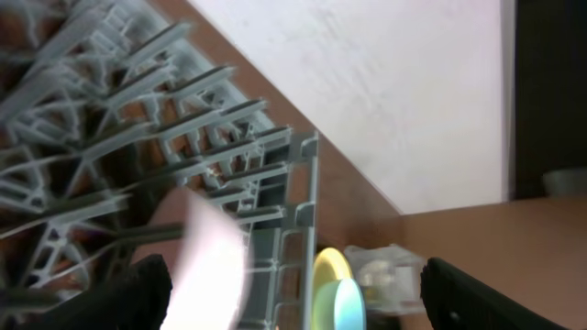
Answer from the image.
depth of the spot at pixel <50, 127>
Answer in a sentence. -> The camera is 21.1 cm from the spot at pixel <50, 127>.
Find the distance between the spot at pixel <69, 51> and the camera. Tell me briefly. -> Somewhere near 23.8 cm.
Give the depth of the spot at pixel <145, 56> relative to the camera. Tell me briefly. -> 28.1 cm from the camera.
The spot at pixel <510, 190> is it farther from camera than the spot at pixel <400, 72>? Reply YES or NO. -> YES
Which one is less deep in the scene, the spot at pixel <151, 213> or the spot at pixel <179, 287>? Answer in a sentence. -> It's the spot at pixel <179, 287>.
If you measured straight from the spot at pixel <510, 190> to the spot at pixel <400, 72> with a ruler, what would you get? Tell me briefly. -> Roughly 72.8 cm in a straight line.
